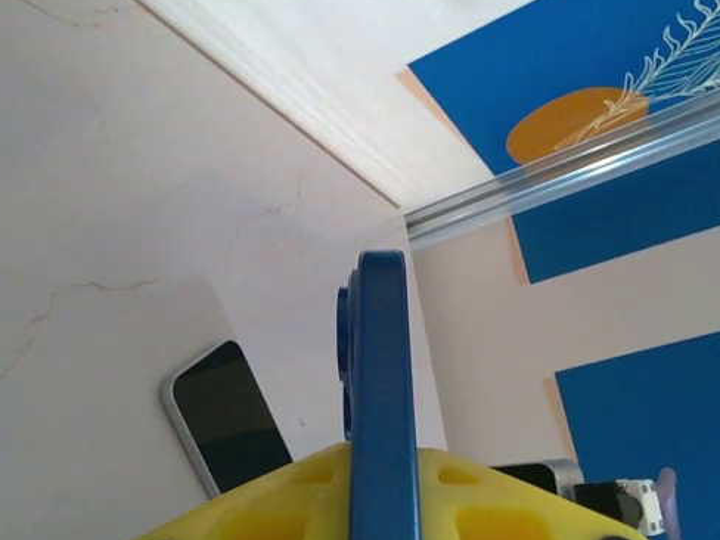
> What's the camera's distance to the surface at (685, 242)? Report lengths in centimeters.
63.5 centimeters.
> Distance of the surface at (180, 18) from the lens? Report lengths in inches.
17.5 inches.
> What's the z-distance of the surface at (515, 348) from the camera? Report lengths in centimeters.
69.4 centimeters.
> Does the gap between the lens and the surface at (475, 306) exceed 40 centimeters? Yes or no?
Yes.
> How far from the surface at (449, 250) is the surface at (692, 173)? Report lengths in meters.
0.304 meters.
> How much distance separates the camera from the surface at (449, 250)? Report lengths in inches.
30.6 inches.
